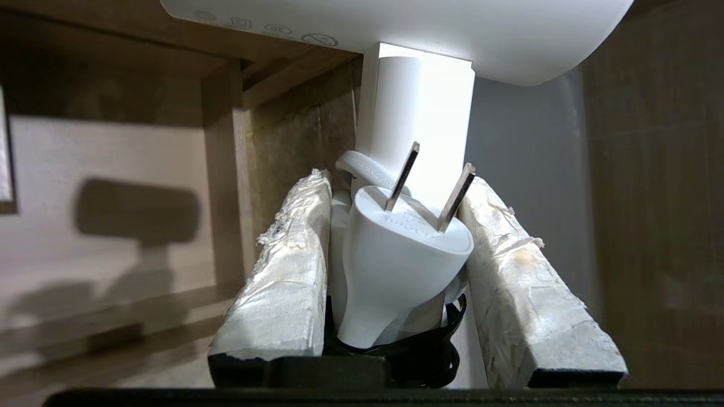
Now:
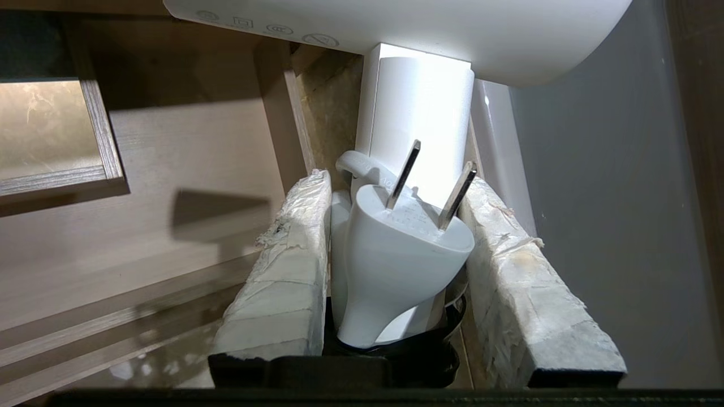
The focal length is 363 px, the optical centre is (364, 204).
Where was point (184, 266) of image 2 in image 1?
[75, 306]
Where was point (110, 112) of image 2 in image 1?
[11, 116]
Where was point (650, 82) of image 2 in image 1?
[570, 172]
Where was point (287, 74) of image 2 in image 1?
[235, 112]
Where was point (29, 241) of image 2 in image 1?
out of view
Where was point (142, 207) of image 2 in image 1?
[34, 230]
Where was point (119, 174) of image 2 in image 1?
[5, 193]
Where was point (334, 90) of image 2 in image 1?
[282, 134]
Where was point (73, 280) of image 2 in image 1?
out of view
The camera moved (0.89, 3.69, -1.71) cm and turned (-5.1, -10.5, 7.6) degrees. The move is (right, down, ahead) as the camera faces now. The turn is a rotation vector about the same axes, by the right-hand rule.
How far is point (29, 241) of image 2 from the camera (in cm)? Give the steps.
Same point in image 1: out of view, so can't triangulate
Estimated depth: about 47.4 cm
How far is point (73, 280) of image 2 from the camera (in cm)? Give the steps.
Same point in image 1: out of view, so can't triangulate
Estimated depth: about 49.5 cm
